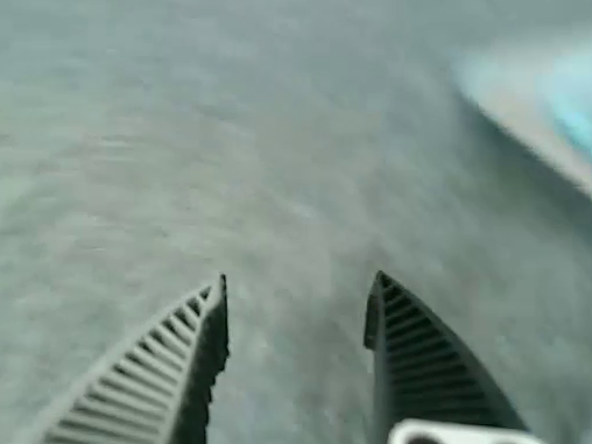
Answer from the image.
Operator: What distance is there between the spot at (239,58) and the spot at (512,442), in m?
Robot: Looks like 0.212 m.
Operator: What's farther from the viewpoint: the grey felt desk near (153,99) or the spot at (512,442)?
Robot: Farther: the grey felt desk near (153,99)
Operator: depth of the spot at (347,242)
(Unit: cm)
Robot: Roughly 20.9 cm from the viewpoint.
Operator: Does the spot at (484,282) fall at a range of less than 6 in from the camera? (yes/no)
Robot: no
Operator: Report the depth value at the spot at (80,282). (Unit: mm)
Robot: Maybe 202 mm.
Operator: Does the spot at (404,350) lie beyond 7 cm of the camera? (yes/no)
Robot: yes
